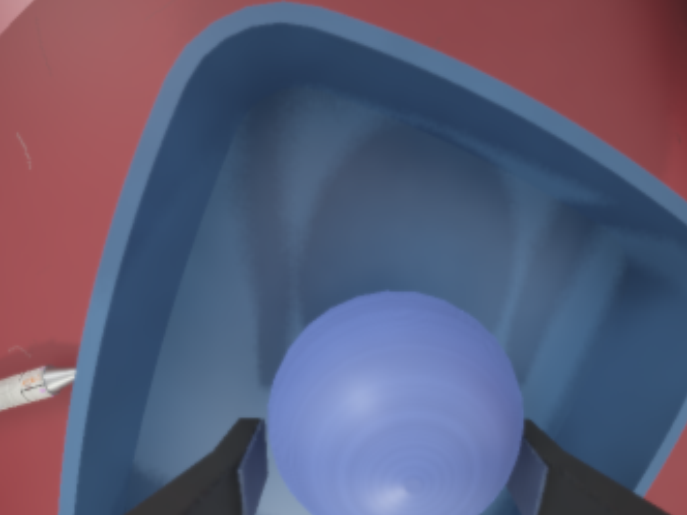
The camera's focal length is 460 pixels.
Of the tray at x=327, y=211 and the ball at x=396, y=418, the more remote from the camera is the tray.
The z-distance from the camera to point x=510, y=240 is 0.123 m.
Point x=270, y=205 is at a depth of 0.123 m.
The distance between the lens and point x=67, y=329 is 0.128 m.
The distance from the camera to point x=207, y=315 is 0.125 m.
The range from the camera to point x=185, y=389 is 0.126 m.
